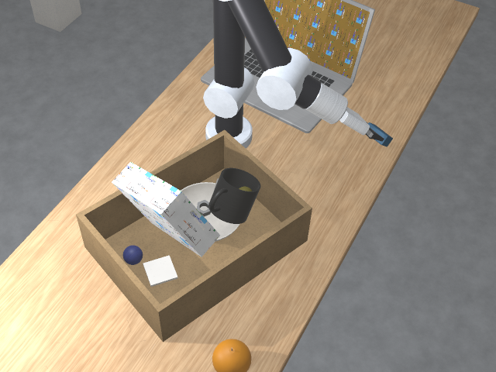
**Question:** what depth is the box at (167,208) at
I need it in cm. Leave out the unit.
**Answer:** 131

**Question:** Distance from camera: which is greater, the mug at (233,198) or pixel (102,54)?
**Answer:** pixel (102,54)

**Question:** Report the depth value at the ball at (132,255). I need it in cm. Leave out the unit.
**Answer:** 148

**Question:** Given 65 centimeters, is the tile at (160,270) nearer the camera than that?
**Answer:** No

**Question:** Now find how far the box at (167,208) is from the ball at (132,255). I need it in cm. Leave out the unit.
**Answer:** 22

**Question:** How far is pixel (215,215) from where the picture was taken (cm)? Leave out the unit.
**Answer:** 149

